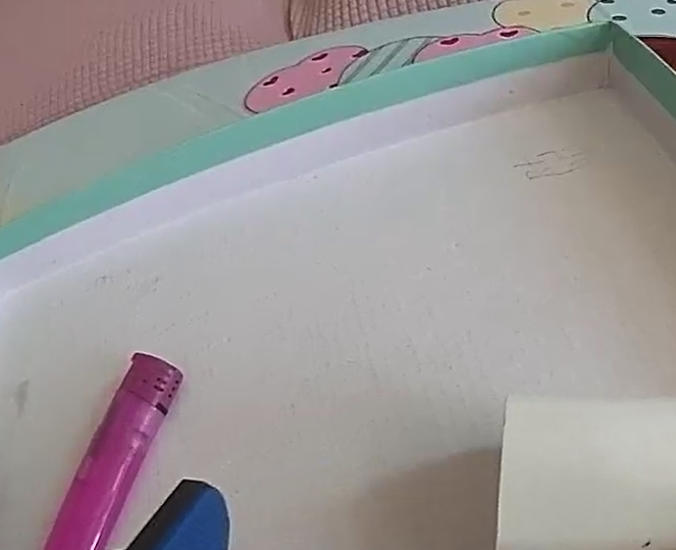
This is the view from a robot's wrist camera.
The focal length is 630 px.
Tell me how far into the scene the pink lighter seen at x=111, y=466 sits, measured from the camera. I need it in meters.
It's about 0.169 m away.

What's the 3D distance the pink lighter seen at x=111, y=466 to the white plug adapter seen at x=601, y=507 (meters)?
roughly 0.133 m

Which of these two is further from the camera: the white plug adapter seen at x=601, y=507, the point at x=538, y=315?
Probably the point at x=538, y=315.

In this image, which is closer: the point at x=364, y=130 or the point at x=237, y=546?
The nearer one is the point at x=237, y=546.

